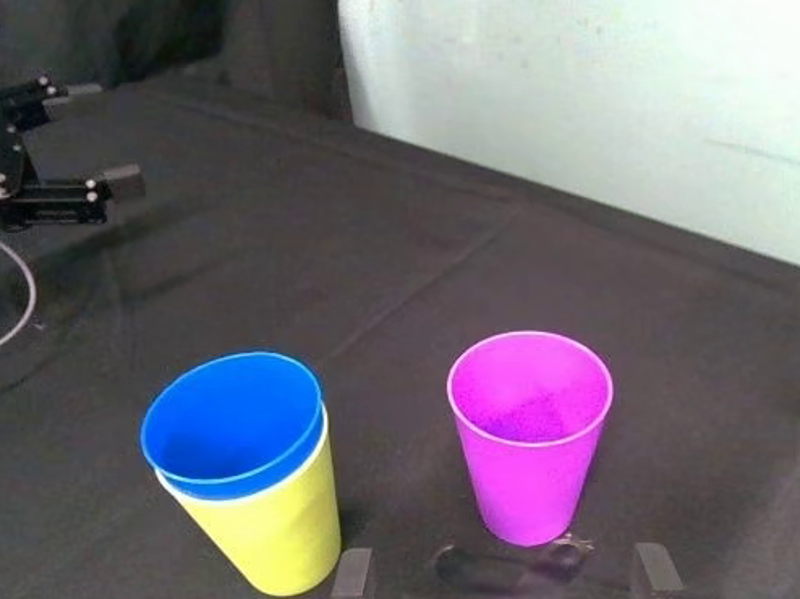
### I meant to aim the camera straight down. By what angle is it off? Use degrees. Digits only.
54

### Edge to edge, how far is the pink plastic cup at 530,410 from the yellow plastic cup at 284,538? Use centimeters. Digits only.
4.7

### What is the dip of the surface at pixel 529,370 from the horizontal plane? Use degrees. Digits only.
83

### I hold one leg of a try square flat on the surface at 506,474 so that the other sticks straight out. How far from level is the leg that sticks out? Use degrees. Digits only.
8

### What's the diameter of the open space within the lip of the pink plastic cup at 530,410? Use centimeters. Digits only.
6.0

